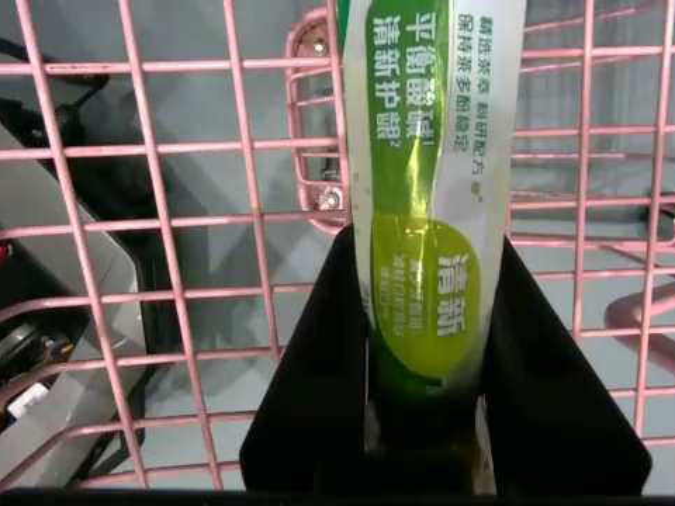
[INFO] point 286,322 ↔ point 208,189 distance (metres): 0.25
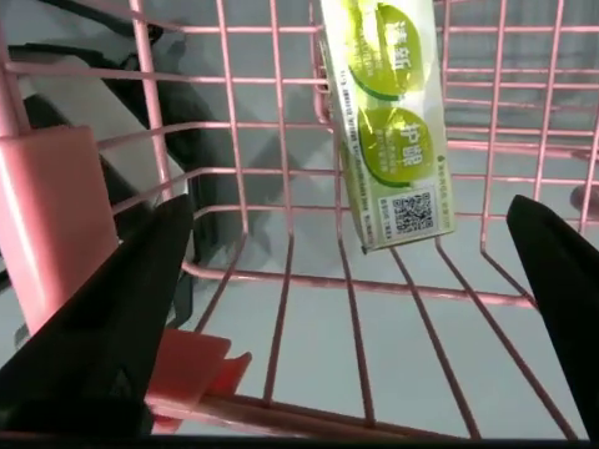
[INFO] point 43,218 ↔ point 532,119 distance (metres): 0.78
